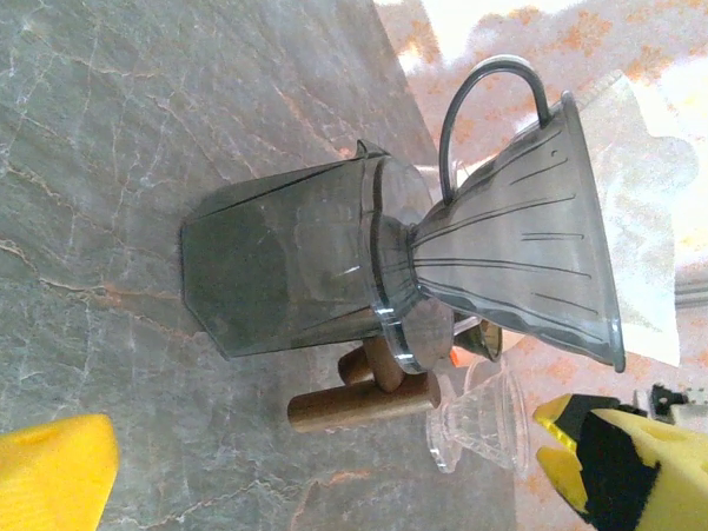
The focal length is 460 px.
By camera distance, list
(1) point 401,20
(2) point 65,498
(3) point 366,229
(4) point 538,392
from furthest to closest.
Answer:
(4) point 538,392 → (1) point 401,20 → (3) point 366,229 → (2) point 65,498

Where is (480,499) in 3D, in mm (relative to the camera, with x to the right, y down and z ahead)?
(159, 295, 584)

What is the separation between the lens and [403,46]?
23.99 inches

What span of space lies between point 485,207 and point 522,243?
0.020 m

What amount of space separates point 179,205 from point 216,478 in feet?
0.427

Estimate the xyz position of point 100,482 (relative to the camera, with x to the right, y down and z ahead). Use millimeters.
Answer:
(-48, 41, 87)

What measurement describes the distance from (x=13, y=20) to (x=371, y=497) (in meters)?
0.342

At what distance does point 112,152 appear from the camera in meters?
0.193

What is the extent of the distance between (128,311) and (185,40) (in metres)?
0.154

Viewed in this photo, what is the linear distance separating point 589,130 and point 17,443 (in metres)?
0.163

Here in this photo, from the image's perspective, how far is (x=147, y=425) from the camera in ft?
0.608

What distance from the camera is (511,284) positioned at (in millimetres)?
160

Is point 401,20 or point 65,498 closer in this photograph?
point 65,498

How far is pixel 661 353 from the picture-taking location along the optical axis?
5.79 inches

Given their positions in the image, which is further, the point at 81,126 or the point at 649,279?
the point at 81,126

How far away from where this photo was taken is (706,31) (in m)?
0.549

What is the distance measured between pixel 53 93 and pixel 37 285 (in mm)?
76

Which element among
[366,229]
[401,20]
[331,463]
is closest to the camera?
[366,229]

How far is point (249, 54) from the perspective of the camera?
30.0 centimetres

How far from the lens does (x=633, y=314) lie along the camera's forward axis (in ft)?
0.454

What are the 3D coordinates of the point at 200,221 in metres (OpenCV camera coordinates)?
(-0.070, -0.020, 0.209)

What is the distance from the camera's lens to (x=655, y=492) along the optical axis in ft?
0.239

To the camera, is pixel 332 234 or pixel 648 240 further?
pixel 332 234
